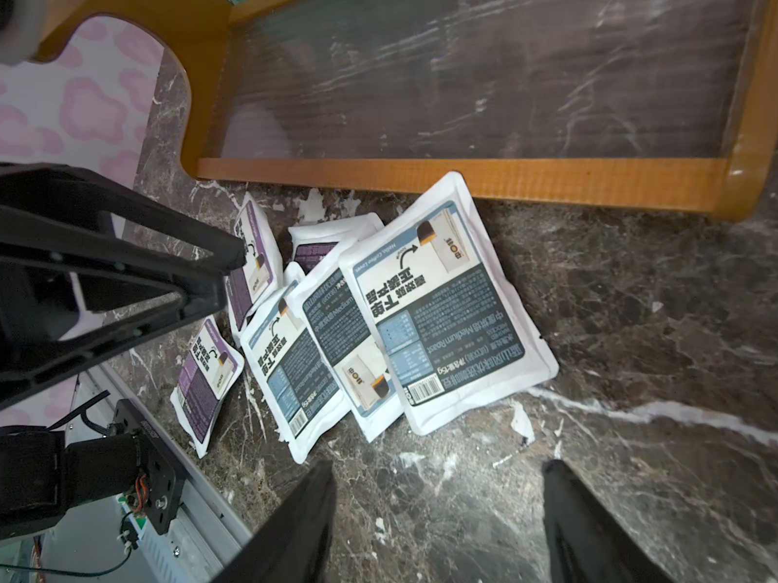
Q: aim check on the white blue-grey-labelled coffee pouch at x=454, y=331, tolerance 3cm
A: yep
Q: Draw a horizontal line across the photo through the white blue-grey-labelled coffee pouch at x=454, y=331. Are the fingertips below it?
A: yep
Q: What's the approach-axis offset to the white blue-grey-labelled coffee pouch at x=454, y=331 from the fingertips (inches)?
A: 3.9
